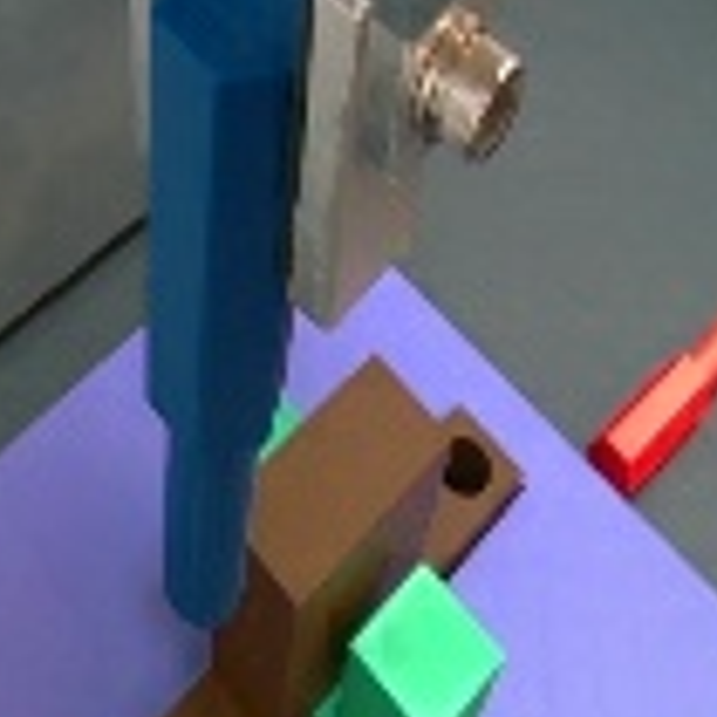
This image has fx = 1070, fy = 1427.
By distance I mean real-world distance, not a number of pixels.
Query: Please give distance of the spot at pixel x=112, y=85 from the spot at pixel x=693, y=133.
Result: 298 mm
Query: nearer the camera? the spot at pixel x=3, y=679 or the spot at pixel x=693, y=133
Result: The spot at pixel x=3, y=679
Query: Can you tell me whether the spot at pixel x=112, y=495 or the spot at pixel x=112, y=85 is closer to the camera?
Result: The spot at pixel x=112, y=495
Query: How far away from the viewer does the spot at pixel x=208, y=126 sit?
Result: 127 mm
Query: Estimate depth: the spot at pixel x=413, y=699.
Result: 286 mm
